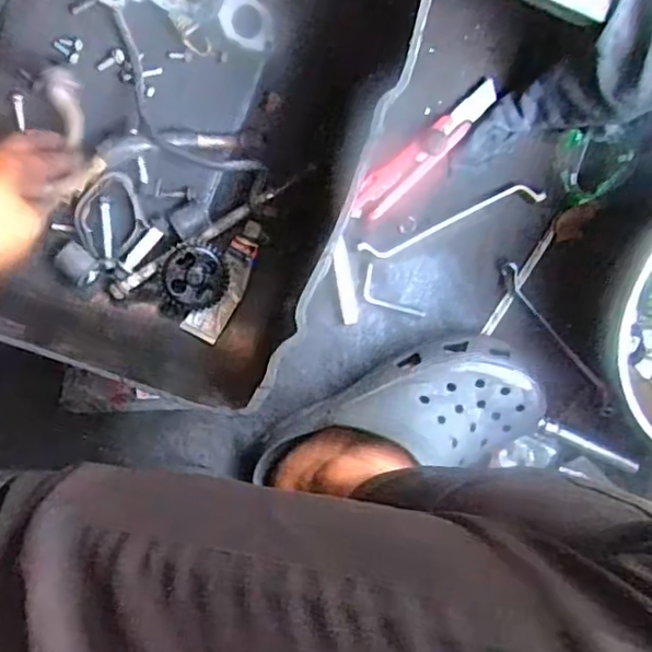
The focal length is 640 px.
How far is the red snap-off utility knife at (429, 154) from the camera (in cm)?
58.4
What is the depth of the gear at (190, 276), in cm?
55.7
